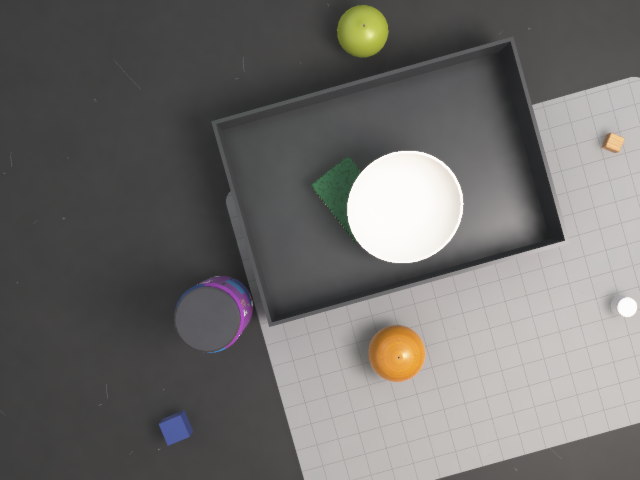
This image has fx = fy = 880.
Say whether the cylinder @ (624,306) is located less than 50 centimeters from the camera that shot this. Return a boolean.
False
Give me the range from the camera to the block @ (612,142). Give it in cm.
Approximately 111.7 centimeters.
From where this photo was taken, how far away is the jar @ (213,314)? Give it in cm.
Approximately 99.1 centimeters.
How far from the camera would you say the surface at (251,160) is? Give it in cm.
Approximately 113.5 centimeters.
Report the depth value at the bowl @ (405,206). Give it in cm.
Approximately 110.5 centimeters.
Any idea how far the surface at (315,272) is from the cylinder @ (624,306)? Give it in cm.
Approximately 39.6 centimeters.
